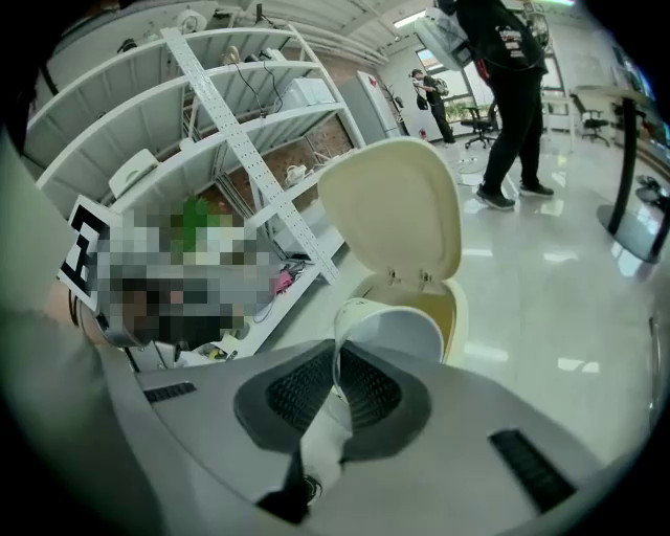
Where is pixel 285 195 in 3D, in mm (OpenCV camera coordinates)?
(-260, -349, 738)

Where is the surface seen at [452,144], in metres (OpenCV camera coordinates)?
(2.301, -2.375, 2.265)

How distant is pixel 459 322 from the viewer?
17.9 cm

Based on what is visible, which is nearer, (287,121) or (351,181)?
(351,181)

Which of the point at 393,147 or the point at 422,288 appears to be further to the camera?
the point at 422,288

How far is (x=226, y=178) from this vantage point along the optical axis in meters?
0.963

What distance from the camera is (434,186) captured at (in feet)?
0.464

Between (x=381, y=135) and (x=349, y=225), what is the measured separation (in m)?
2.081

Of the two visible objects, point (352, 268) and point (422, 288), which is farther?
point (352, 268)

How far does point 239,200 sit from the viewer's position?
105.9 cm

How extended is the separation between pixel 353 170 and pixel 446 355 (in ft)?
0.845

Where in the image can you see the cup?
[394,328]

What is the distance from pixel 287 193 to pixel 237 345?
0.824 metres

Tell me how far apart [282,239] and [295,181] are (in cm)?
58.9

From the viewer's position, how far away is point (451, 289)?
21.7 cm

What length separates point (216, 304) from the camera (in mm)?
101

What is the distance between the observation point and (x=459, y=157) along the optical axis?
5.394ft

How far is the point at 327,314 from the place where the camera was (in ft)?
2.774
